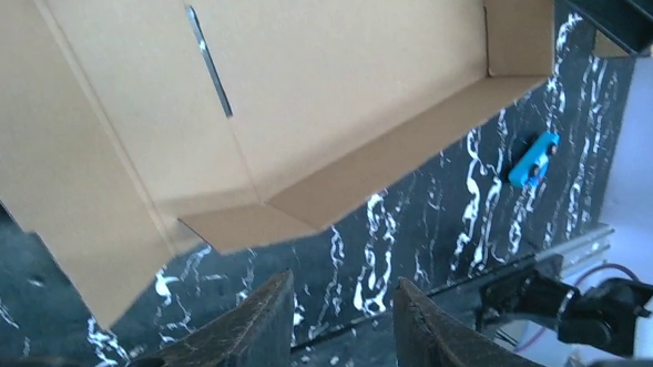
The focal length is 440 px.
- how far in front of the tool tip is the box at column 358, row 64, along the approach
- The box at column 358, row 64 is 0.199 meters ahead.
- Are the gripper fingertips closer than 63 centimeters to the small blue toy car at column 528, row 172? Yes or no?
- Yes.
